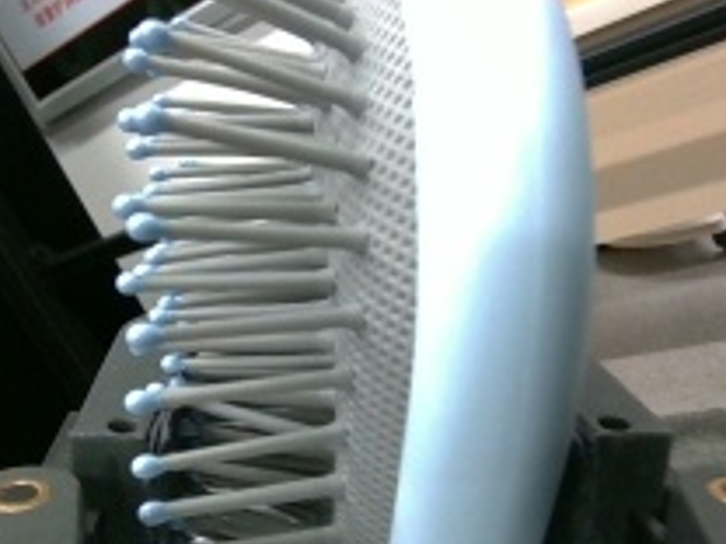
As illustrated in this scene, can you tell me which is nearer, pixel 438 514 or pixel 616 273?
pixel 438 514

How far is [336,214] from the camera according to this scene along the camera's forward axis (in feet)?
0.27

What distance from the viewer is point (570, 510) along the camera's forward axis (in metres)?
0.08

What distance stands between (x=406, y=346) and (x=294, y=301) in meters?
0.02

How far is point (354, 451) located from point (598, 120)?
1.27m

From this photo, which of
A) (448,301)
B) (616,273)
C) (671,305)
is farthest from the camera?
(616,273)

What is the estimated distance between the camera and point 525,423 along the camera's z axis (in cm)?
6.5

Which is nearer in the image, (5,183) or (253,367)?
(253,367)

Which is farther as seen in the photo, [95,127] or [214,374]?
[95,127]

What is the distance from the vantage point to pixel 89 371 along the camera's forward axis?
4.743 feet

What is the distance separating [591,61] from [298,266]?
0.90m

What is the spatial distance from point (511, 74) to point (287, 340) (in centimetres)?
3.5

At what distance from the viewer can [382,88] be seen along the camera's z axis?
0.07 m

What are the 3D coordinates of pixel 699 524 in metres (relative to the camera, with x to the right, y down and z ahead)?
(0.030, 0.023, 0.071)

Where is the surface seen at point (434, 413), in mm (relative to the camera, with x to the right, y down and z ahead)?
(6, 12, 65)

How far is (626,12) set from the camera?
1100mm

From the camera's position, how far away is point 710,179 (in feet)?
4.18

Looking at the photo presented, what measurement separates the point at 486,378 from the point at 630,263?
1.98 metres

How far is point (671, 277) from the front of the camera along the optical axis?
1.81 m

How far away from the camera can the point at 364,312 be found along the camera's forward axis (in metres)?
0.07

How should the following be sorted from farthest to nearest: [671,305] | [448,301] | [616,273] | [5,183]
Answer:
[616,273] → [671,305] → [5,183] → [448,301]

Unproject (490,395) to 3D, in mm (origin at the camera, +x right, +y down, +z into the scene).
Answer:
(10, 10, 64)

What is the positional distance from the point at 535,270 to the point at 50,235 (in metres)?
1.50
